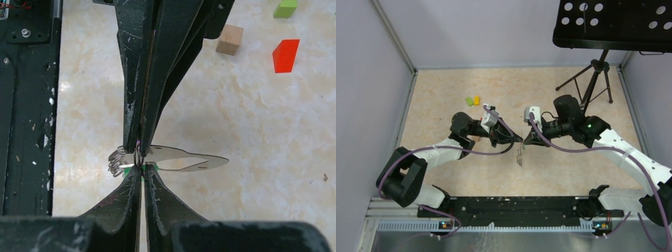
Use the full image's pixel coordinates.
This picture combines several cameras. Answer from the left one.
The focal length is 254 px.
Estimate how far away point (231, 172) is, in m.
0.354
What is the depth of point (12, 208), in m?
0.348
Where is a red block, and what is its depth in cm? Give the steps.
Location: (285, 55)
Edge pixels: (279, 73), (288, 39)
Apparent span = √((288 - 279)² + (73 - 39)²) = 35 px
Physical span ≈ 4.9 cm
Distance = focal length · physical span / apparent span = 254 · 4.9 / 35 = 35.6 cm
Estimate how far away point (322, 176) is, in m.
0.349
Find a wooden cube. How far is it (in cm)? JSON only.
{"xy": [228, 39], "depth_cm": 36.6}
